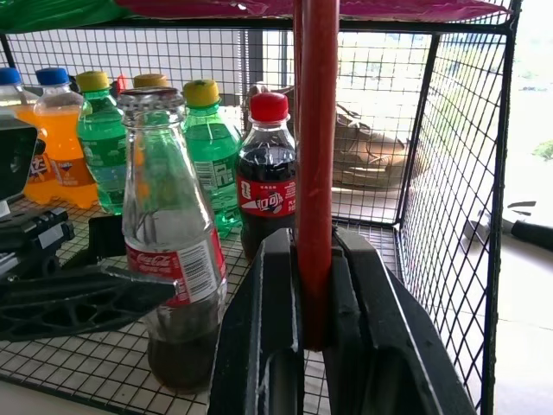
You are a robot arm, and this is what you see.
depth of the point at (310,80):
6 cm
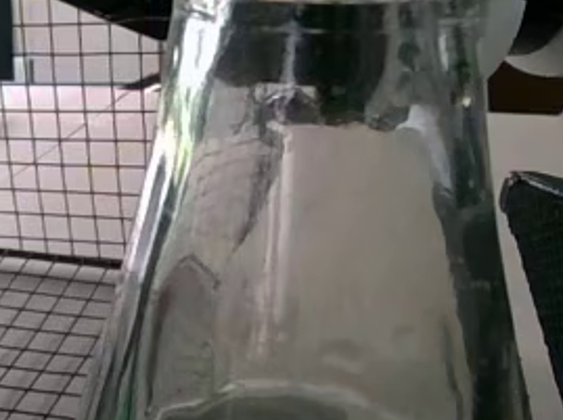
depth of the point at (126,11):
21 cm
